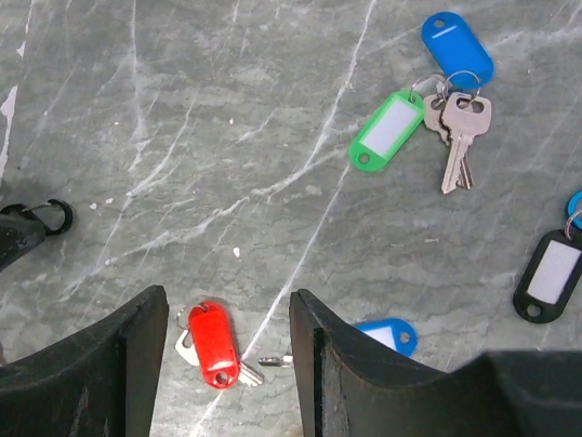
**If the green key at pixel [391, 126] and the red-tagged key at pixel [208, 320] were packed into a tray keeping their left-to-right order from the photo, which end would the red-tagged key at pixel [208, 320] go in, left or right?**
Left.

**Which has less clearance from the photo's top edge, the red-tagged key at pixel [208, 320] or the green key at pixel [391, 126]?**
The green key.

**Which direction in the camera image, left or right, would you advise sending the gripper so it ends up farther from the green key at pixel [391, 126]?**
Left.

